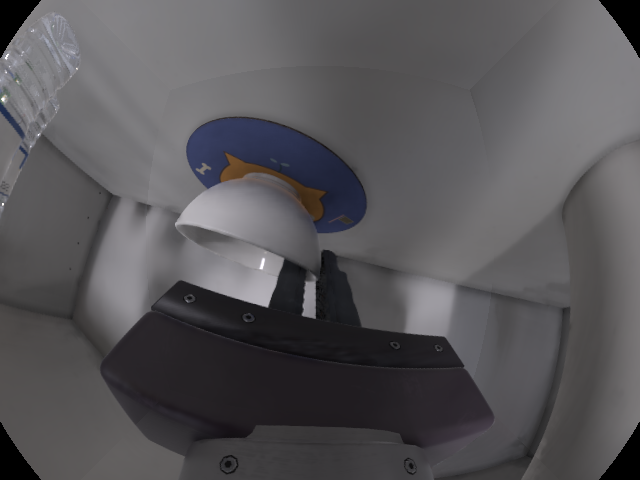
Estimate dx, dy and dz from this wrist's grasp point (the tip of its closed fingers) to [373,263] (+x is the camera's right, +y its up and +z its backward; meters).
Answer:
(0.080, -0.015, -0.110)

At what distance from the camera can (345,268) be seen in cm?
30.0

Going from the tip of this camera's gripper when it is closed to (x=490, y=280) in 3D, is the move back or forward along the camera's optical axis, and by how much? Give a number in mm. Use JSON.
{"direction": "forward", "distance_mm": 45}

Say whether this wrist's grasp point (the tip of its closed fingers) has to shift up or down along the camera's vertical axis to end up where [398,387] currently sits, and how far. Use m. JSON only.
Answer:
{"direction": "down", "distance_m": 0.024}

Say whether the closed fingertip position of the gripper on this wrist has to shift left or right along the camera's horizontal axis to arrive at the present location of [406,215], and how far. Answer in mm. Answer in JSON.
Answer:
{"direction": "right", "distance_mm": 72}

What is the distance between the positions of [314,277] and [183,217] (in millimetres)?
97

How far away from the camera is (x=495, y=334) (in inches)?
9.96

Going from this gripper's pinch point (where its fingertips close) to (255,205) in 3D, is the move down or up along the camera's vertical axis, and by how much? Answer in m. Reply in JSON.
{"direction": "up", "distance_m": 0.036}

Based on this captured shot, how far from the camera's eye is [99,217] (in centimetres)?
34.0

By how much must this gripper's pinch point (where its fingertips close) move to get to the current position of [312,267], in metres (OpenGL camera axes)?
(0.002, 0.000, 0.050)

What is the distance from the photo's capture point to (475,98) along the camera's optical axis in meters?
0.058

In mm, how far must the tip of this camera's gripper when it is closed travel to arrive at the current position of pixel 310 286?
118

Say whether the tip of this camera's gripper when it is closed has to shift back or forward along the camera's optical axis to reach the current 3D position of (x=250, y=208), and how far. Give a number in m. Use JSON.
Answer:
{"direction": "back", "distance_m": 0.070}

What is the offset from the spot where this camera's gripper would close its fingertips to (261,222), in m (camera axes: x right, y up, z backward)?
(-0.024, 0.026, 0.071)

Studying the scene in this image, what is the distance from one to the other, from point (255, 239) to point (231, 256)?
0.110 meters

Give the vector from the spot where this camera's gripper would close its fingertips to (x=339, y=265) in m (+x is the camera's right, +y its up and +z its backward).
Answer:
(0.033, -0.018, -0.117)

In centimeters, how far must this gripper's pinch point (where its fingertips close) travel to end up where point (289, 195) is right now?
6.3

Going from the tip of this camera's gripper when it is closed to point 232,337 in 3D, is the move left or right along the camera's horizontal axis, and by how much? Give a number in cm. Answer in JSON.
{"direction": "left", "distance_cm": 1.7}

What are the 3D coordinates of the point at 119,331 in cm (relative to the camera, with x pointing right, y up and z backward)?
(-37.1, -16.9, -26.5)

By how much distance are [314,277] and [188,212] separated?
0.095m
